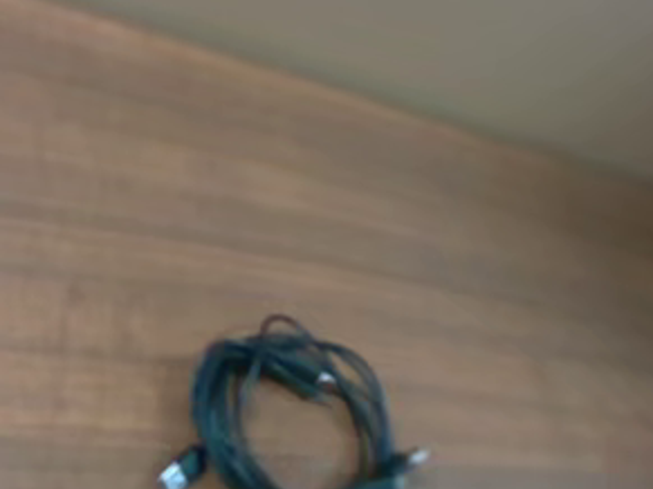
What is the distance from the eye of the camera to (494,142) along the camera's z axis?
31.34 inches

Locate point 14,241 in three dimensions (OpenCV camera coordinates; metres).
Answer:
(-0.187, -0.002, 0.429)

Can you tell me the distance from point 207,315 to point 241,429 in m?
0.08

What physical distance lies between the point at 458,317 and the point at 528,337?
71 millimetres

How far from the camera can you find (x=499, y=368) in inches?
22.38

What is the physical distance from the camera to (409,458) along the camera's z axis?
455 mm

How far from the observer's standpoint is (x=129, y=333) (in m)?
0.43

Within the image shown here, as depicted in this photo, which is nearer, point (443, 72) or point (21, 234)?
point (21, 234)

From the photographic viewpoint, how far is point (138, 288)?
0.45 meters

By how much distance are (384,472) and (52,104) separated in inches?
13.43

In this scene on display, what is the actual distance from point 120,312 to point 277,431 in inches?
4.67

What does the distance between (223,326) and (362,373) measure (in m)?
0.10

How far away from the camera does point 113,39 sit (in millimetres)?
594

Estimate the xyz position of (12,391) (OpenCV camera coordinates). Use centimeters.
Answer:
(-16.4, 7.7, 37.1)

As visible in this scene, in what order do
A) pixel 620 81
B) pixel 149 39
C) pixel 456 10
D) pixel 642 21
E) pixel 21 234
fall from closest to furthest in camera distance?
pixel 21 234, pixel 149 39, pixel 456 10, pixel 642 21, pixel 620 81

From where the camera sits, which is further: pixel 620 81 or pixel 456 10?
pixel 620 81

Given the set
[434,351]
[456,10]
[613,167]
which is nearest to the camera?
[434,351]

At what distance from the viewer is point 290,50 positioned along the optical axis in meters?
0.68

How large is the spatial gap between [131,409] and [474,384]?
0.26 meters

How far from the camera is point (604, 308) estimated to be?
0.70m

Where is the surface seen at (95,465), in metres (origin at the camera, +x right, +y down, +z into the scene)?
(-0.120, 0.114, 0.368)

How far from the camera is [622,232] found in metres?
0.81

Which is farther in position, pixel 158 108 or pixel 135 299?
pixel 158 108
